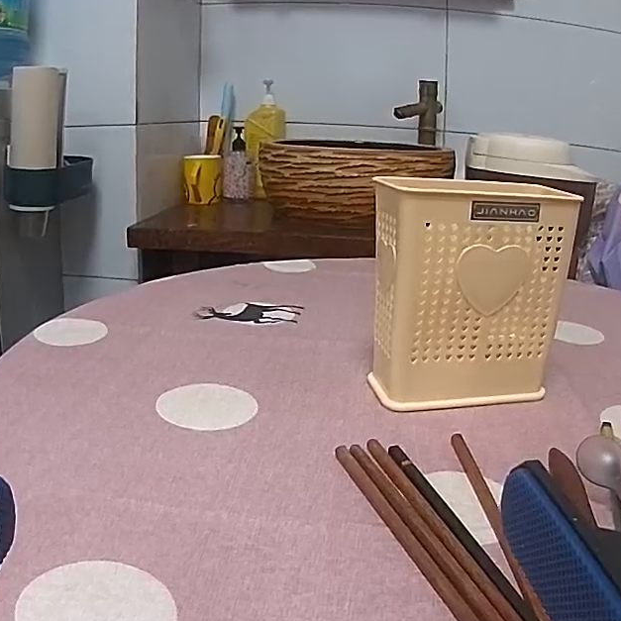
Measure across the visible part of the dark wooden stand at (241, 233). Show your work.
True size ≈ 37.0 cm
Edge pixels: (130, 245), (337, 224)
Apparent size = √((337 - 130)² + (245 - 224)²) = 208 px
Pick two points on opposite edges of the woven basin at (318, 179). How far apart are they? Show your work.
True size ≈ 14.1 cm
Edge pixels: (354, 223), (358, 141)
Apparent size = √((358 - 354)² + (223 - 141)²) = 82 px
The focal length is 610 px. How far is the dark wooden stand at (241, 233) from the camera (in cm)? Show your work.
Depth = focal length × true size / apparent size = 610 × 37.0 / 208 = 108.5 cm
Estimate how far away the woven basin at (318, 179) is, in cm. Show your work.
Depth = focal length × true size / apparent size = 610 × 14.1 / 82 = 104.9 cm
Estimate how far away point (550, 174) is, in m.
0.874
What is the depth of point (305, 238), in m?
1.009
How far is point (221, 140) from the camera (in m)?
1.377
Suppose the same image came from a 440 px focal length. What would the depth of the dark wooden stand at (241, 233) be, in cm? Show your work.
Depth = focal length × true size / apparent size = 440 × 37.0 / 208 = 78.3 cm
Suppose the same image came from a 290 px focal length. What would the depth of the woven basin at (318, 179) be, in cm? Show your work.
Depth = focal length × true size / apparent size = 290 × 14.1 / 82 = 49.9 cm
